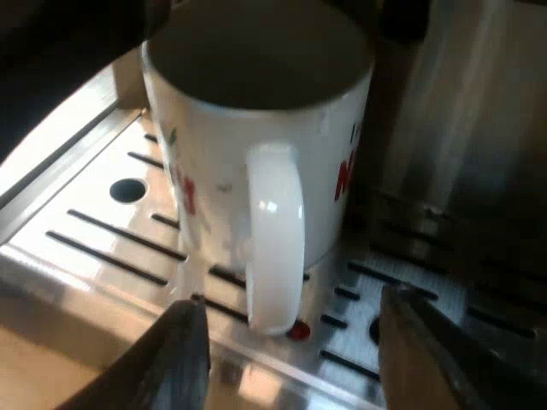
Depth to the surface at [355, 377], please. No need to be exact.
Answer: Depth: 21cm.
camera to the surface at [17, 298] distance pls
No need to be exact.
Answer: I'd estimate 24cm.
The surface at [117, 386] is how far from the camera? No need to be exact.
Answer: 8cm from the camera.
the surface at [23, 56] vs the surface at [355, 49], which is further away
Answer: The more distant is the surface at [355, 49].
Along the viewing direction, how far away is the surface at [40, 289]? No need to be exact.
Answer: It's roughly 23cm from the lens.
